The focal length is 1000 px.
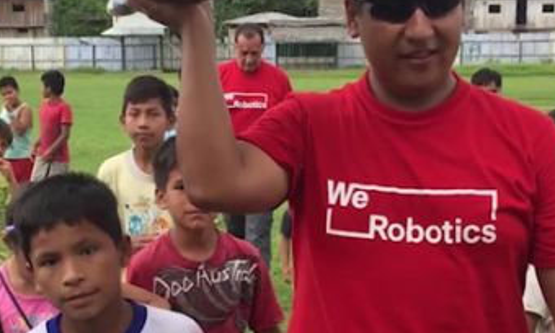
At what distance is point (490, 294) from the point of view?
214 centimetres

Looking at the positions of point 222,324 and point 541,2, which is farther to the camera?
point 541,2

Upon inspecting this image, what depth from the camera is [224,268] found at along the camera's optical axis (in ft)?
11.6

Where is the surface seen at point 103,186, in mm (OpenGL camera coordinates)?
(-508, -60, -2894)

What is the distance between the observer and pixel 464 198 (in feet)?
6.93

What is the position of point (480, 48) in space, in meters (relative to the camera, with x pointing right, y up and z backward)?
(11.56, 6.73, -57.62)

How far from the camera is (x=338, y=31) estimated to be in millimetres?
61388

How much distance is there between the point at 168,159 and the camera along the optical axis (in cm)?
384

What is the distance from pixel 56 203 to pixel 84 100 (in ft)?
99.5

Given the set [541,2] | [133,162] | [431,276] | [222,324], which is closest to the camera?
[431,276]

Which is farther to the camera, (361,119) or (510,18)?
(510,18)

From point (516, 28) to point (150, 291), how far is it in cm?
7238

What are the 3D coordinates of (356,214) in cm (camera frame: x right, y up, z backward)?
(17, -10, -213)

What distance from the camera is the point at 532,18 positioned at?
73.2m

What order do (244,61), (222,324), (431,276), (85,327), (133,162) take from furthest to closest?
(244,61), (133,162), (222,324), (85,327), (431,276)

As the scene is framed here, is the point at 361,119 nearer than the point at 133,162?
Yes

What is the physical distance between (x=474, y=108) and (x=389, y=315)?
50 centimetres

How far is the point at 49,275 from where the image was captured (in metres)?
2.67

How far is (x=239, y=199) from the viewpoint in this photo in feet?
6.74

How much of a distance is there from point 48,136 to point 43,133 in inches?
2.9

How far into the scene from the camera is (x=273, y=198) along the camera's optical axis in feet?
6.95

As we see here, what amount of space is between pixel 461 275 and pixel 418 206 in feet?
0.55

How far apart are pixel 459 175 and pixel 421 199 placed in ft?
0.32
